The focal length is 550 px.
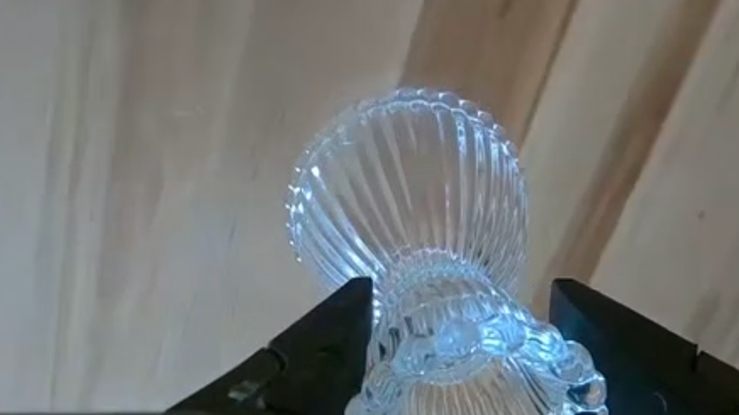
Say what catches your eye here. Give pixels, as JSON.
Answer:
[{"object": "ribbed glass holder", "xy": [419, 224]}]

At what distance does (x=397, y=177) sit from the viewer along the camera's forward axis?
0.15 meters

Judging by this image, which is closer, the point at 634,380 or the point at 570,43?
the point at 634,380

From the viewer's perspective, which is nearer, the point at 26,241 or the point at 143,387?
the point at 26,241

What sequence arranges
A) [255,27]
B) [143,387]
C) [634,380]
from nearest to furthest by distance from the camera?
[634,380] < [255,27] < [143,387]

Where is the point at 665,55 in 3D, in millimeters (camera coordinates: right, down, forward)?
(93, -48, 166)

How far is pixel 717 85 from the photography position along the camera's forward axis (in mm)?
171

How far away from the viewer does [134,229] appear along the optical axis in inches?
6.68

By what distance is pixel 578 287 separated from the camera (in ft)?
0.32

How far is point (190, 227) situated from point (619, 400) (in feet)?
0.44

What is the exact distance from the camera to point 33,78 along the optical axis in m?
0.15

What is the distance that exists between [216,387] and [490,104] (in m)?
0.13

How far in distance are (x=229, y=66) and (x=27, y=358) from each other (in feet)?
0.37

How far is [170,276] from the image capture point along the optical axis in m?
0.18

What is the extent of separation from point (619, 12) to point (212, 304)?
0.512 feet

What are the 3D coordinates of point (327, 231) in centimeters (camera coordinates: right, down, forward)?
(-1.1, 0.7, 15.4)

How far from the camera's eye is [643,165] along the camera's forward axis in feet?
0.59

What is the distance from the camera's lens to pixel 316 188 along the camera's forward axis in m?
0.15
